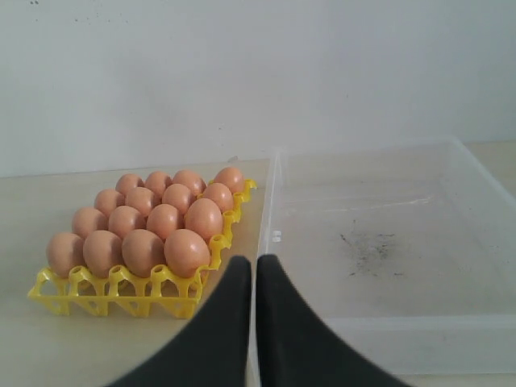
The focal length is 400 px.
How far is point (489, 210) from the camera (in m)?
0.43
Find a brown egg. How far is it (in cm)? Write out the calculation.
Pixel: (65, 245)
Edge pixels: (63, 232), (67, 277)
Size in the image = sqrt((67 - 63)**2 + (277 - 232)**2) = 45 px
Actual size ~ 5.0 cm
Depth = focal length * actual size / size in the image = 400 * 5.0 / 45 = 44.4 cm
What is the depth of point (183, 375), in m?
0.06
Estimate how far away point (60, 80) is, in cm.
71.4
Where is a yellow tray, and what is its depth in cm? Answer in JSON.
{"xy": [178, 294], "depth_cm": 41.8}
